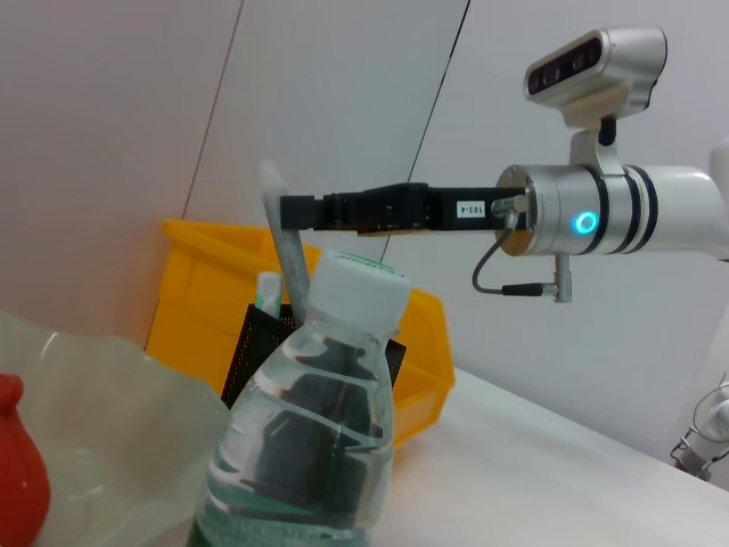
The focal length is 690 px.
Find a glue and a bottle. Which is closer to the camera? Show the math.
Glue: pixel (268, 291), depth ~ 40.5 cm
Bottle: pixel (320, 423), depth ~ 21.3 cm
Depths: 21.3 < 40.5
Answer: bottle
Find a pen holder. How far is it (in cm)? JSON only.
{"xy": [256, 343], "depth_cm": 40.2}
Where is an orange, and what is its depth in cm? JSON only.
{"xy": [17, 472], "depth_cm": 28.3}
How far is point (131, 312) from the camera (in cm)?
55.0
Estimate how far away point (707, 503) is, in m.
0.68
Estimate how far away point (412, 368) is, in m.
0.57
